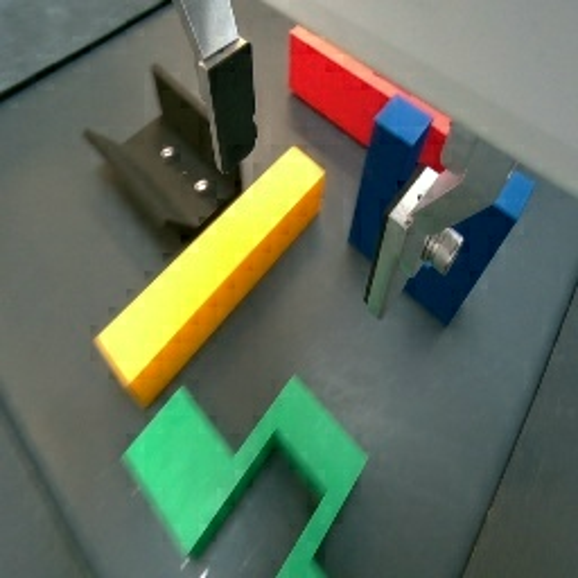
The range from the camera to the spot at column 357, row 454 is 0.214 meters.
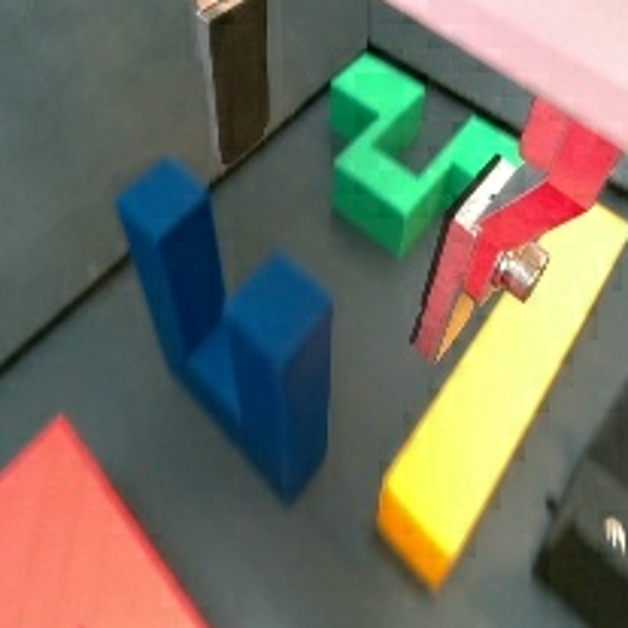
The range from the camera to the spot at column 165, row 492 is 0.244 meters.
